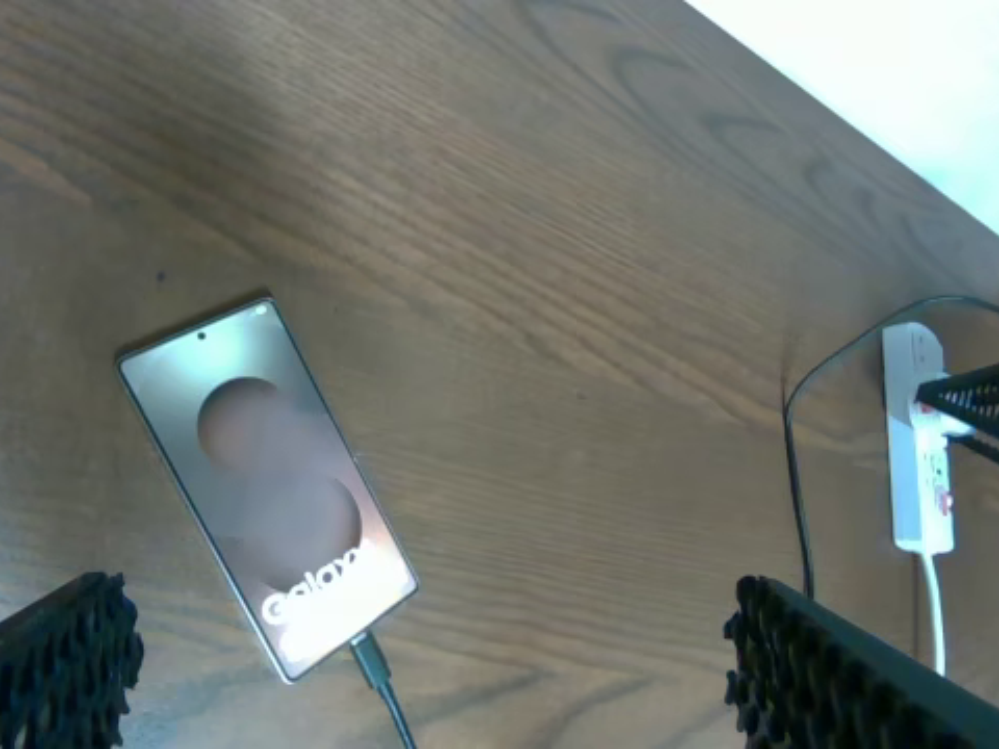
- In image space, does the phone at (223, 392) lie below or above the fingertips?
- above
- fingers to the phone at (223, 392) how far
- 234 mm
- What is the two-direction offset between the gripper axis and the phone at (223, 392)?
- 101 mm to the left, 69 mm down
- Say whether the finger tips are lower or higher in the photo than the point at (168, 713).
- higher
